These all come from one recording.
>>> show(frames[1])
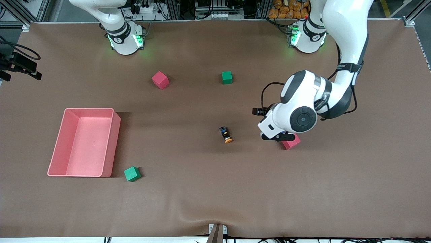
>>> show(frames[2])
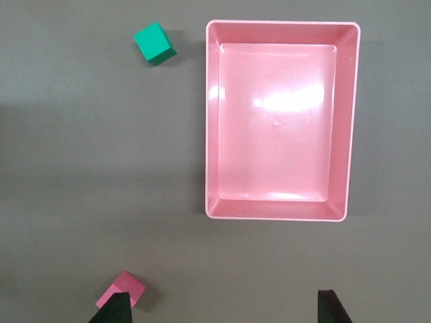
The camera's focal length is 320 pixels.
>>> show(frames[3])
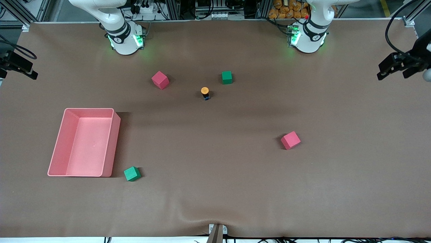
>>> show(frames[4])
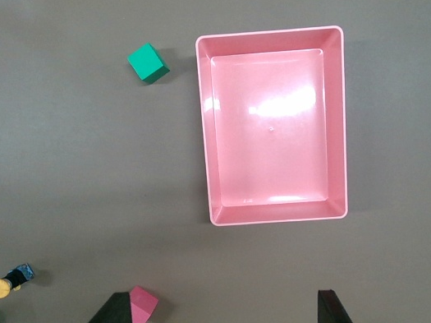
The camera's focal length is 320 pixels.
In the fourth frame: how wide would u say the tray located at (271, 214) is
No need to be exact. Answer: 248 millimetres
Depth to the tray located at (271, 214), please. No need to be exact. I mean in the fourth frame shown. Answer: 597 millimetres
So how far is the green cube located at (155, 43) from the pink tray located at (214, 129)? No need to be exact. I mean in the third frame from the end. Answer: 178 millimetres
